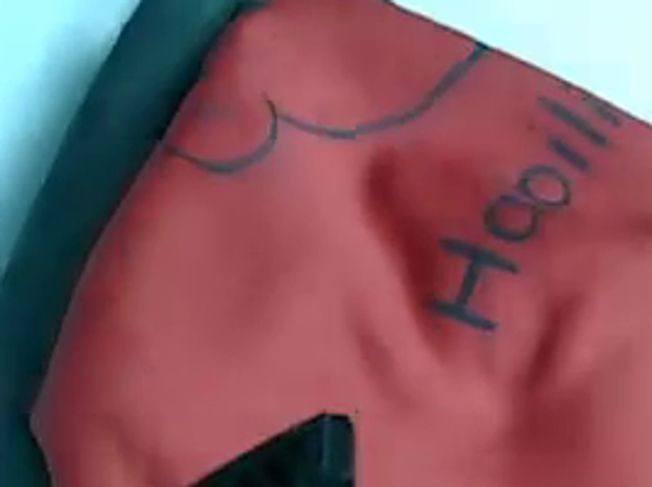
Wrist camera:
depth of the dark shirt seen at (23, 307) (cm)	24.5
depth reading for the red shirt seen at (466, 319) (cm)	23.7
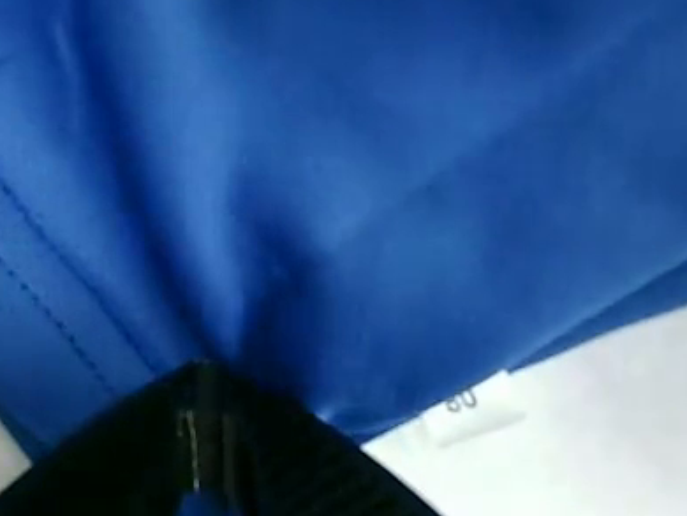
depth of the blue shirt seen at (363, 110) (cm)	12.8
depth reading for the spot at (275, 478) (cm)	10.2
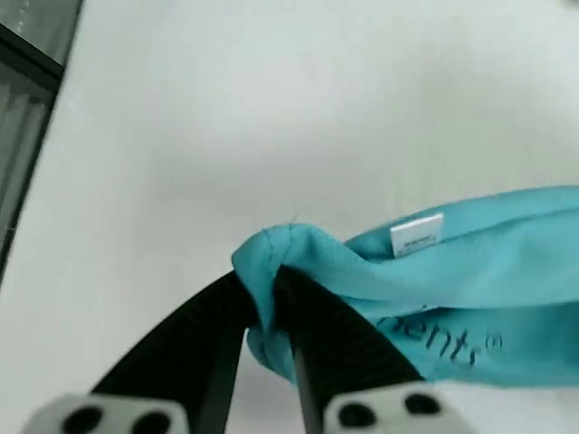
depth of the spot at (111, 304) (cm)	37.5
depth reading for the spot at (34, 336) (cm)	38.7
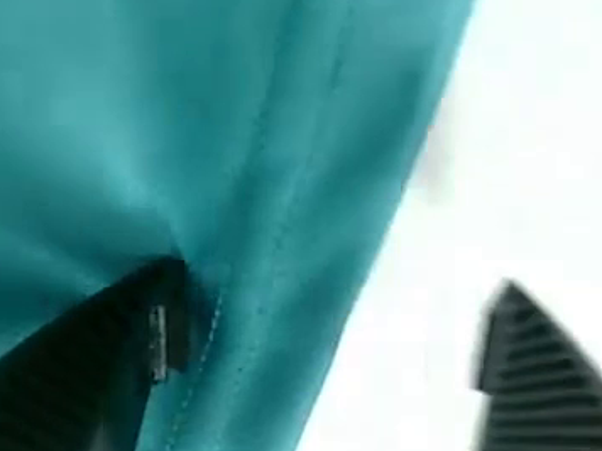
depth of the spot at (163, 16) (cm)	11.3
depth reading for the spot at (259, 434) (cm)	15.1
